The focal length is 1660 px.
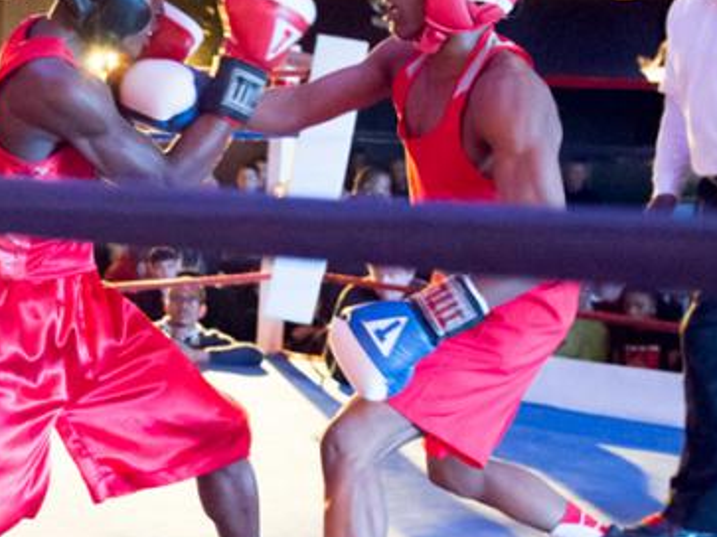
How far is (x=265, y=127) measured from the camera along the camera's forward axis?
7.31ft

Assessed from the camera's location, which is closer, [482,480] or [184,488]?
[482,480]

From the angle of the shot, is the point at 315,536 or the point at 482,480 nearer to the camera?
the point at 482,480

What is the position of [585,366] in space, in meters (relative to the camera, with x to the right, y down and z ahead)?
(0.55, 0.24, 4.05)

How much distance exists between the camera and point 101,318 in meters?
1.96

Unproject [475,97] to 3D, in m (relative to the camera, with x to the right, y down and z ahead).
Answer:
(0.14, -0.20, 1.94)

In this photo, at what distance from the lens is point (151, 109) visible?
197cm

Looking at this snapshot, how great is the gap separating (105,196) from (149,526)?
2.12 m

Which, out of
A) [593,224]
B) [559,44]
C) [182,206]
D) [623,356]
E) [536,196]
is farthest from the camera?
[559,44]

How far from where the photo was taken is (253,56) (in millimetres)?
2019

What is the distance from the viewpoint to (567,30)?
40.4 feet

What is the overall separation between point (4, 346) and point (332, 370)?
2374 mm

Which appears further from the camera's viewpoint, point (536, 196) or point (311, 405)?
point (311, 405)

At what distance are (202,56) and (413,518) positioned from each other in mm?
8800

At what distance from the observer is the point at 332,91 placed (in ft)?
7.21

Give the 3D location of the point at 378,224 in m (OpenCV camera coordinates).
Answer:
(0.01, -0.02, 0.58)

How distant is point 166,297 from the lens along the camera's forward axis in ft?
14.4

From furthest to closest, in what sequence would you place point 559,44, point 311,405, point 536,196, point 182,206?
point 559,44 → point 311,405 → point 536,196 → point 182,206

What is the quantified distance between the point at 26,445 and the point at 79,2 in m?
0.51

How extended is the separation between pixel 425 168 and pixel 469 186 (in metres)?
0.07

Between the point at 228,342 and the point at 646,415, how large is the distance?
122cm

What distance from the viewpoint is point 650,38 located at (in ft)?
39.6

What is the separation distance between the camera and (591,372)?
4.04 metres
